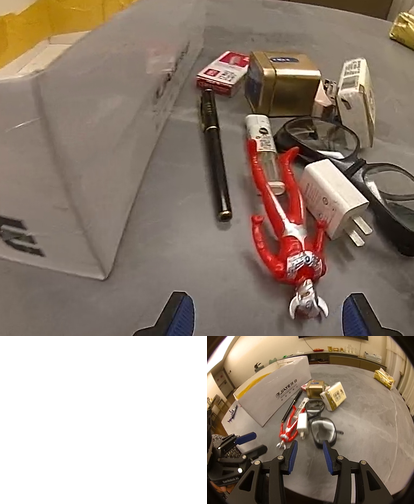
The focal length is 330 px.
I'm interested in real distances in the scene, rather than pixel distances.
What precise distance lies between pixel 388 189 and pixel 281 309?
147 mm

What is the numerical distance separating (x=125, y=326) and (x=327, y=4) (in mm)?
1732

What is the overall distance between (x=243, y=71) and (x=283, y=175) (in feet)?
0.507

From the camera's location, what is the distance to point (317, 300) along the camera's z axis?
169mm

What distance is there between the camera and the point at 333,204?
0.626 feet

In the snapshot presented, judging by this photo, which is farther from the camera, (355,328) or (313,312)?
(313,312)

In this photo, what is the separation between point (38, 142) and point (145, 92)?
0.348ft

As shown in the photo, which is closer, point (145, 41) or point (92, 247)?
point (92, 247)

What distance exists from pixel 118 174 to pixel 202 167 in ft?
0.284

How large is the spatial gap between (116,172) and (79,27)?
0.301 m

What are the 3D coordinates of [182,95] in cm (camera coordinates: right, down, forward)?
(-2.5, -7.2, 32.4)

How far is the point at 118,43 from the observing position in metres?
0.141

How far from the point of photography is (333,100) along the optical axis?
279mm

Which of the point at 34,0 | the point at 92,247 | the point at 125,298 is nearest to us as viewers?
the point at 92,247

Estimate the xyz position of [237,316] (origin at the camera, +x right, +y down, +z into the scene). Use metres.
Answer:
(0.015, 0.082, 0.170)

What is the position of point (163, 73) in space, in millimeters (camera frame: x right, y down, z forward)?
(-34, -70, 236)

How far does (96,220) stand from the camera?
15.4cm

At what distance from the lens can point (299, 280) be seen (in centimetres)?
17.2

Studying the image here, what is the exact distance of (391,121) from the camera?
1.056 ft

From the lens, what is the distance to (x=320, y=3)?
1472mm

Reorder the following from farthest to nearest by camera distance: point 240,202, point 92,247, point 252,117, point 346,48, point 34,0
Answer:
1. point 346,48
2. point 34,0
3. point 252,117
4. point 240,202
5. point 92,247

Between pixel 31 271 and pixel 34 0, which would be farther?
pixel 34 0

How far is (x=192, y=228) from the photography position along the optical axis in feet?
0.699
